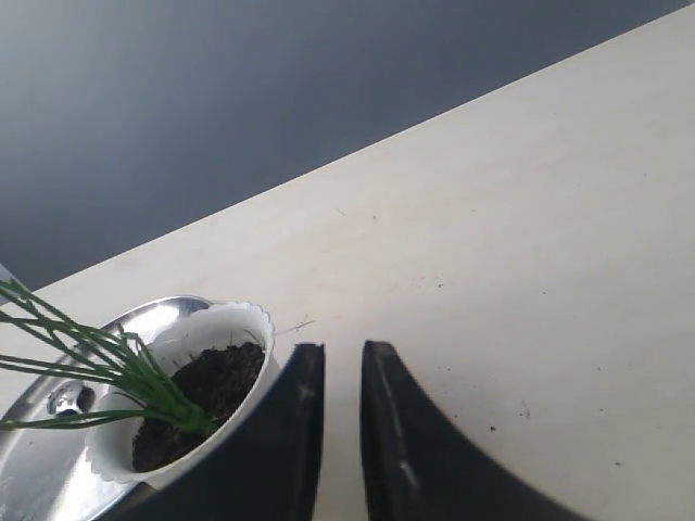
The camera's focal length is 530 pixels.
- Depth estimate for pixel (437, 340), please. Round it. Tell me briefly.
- 15 inches, roughly.
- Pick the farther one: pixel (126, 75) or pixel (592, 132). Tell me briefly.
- Looks like pixel (126, 75).
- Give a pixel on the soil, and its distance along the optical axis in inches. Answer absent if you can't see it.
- (212, 385), 13 inches
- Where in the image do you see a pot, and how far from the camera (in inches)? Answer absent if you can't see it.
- (223, 326), 14 inches
